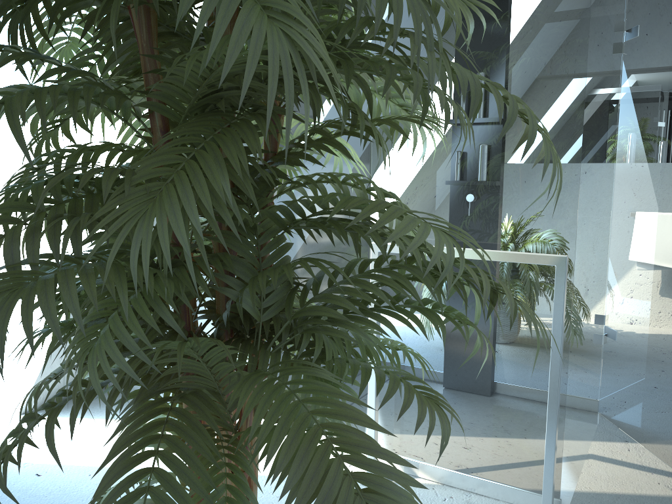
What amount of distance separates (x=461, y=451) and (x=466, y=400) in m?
0.19

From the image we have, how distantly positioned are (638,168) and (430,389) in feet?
6.69

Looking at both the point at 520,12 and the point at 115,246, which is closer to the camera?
the point at 115,246

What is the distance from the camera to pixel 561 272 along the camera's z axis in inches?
66.1

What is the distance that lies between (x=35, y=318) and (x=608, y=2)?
284 cm

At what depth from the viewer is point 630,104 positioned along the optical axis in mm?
2484

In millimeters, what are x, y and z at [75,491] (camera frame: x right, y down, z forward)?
(-893, 821, 1998)

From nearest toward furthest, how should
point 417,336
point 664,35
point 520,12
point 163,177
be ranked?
point 163,177
point 520,12
point 417,336
point 664,35

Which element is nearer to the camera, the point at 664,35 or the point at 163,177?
the point at 163,177

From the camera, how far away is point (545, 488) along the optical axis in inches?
69.4

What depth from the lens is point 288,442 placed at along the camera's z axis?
625 millimetres

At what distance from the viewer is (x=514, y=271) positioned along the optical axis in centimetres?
187

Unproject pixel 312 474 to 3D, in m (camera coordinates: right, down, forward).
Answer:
(-0.02, 0.23, 0.60)

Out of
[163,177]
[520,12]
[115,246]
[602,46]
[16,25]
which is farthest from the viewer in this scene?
[602,46]

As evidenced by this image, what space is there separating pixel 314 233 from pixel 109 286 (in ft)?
5.37

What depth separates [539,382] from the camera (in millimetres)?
1869

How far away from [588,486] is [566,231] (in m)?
0.96

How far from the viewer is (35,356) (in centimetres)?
252

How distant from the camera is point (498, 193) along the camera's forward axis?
6.15 ft

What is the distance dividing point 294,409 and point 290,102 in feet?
1.16

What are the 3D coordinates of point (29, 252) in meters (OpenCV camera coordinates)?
(-0.33, 0.00, 0.63)

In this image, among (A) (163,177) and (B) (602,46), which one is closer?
(A) (163,177)

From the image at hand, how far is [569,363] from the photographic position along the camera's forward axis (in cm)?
278
